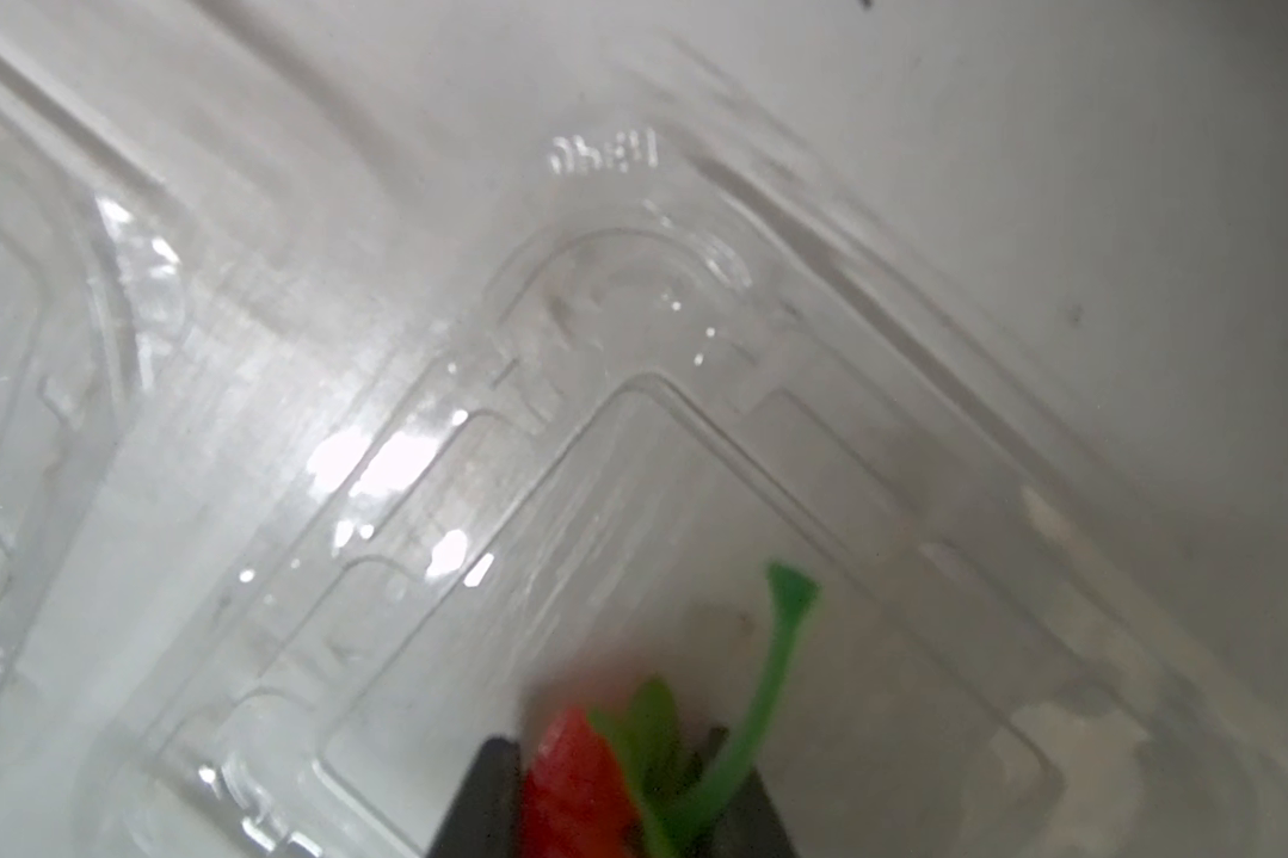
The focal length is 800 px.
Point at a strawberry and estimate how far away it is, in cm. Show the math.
Position in the image: (620, 806)
Endpoints: (542, 737), (739, 786)
Size in pixels = sqrt((739 - 542)^2 + (786 - 737)^2) = 203 px
Actual size: about 2.2 cm
Distance = focal length * actual size / size in pixels = 800 * 2.2 / 203 = 8.7 cm
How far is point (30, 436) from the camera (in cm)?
9.9
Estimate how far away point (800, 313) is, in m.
0.087
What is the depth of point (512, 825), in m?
0.083
